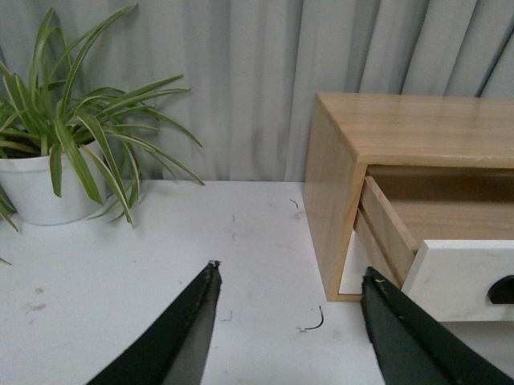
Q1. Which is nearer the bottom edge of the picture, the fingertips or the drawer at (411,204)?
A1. The fingertips.

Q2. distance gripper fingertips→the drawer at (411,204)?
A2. 34.5 cm.

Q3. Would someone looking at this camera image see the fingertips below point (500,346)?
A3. No.

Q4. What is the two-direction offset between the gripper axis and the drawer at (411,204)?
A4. 18.3 cm to the right, then 13.6 cm down.

